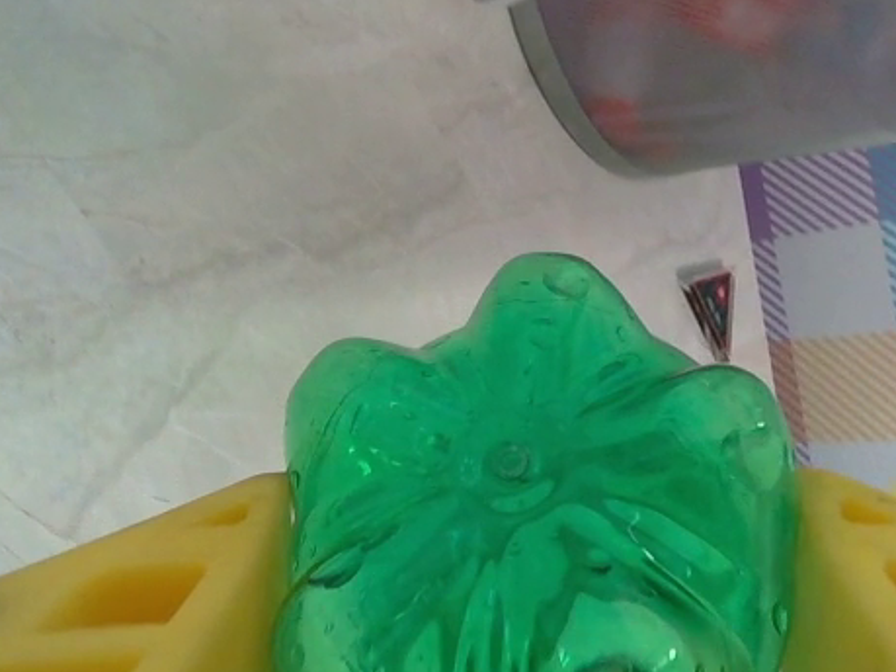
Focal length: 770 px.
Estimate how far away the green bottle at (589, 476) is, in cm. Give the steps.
Actual size ≈ 5.3 cm
Opposite edges: (291, 476), (793, 476)
Size in pixels = 793 − 291 = 502 px
Depth = focal length × actual size ÷ size in pixels = 770 × 5.3 ÷ 502 = 8.1 cm
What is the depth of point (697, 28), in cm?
33.8
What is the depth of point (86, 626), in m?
0.07
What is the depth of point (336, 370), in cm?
8.4
